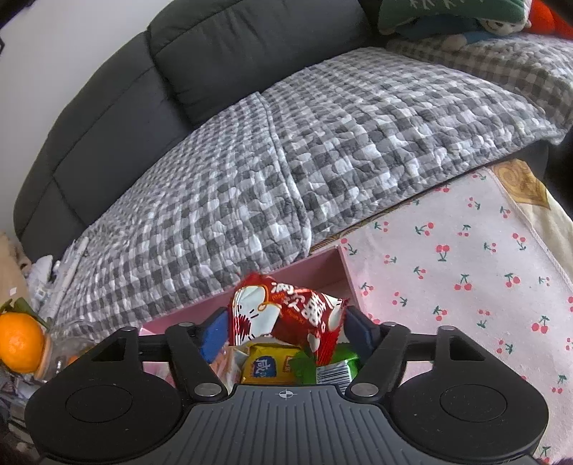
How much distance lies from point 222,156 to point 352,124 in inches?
8.06

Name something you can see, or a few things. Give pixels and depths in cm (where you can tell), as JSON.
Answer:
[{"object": "orange", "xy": [22, 343]}, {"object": "cherry-print cloth", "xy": [466, 268], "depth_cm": 17.9}]

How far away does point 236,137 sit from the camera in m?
0.420

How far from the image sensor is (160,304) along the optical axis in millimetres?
298

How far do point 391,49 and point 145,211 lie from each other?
2.066ft

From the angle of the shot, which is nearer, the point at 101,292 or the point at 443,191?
the point at 443,191

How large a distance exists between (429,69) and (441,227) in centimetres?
25.9

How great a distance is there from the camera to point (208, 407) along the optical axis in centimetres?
5.0

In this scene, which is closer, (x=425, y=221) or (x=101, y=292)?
(x=425, y=221)

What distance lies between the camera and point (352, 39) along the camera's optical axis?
0.490 metres

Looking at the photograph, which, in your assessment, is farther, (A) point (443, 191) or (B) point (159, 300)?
(B) point (159, 300)

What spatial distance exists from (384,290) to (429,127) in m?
0.167

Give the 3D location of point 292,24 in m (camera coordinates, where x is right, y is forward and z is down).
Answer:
(0.011, 0.466, -0.523)

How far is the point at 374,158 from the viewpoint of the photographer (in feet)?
0.772

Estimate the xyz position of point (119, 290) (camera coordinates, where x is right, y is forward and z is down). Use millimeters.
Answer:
(-239, 323, 61)

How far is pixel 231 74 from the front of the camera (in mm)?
531

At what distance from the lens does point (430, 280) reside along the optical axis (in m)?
0.192

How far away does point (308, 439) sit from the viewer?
42 mm
